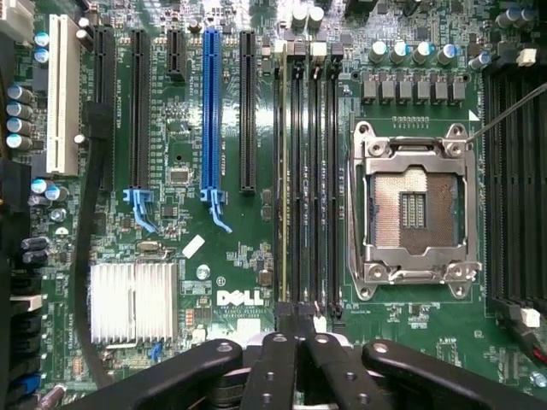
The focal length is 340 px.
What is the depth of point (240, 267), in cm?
19.3
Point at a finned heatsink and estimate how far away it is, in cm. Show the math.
Pixel: (133, 295)
Edge pixels: (91, 302), (175, 302)
Size in the image = 175 − 91 = 84 px
Physical size ≈ 4.5 cm
Distance = focal length × physical size ÷ size in the image = 340 × 4.5 ÷ 84 = 18.2 cm
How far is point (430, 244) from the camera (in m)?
0.19
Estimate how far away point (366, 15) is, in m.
0.20
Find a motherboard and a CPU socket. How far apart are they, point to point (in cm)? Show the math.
Motherboard: pixel (236, 157), depth ≈ 19.4 cm
CPU socket: pixel (411, 196), depth ≈ 19.4 cm
Gap across the image ≈ 10.4 cm
Depth gap = 19.4 − 19.4 = 0.0 cm
Distance = √(gap across the image² + depth gap²) = √(10.4² + 0.0²) = 10.4 cm
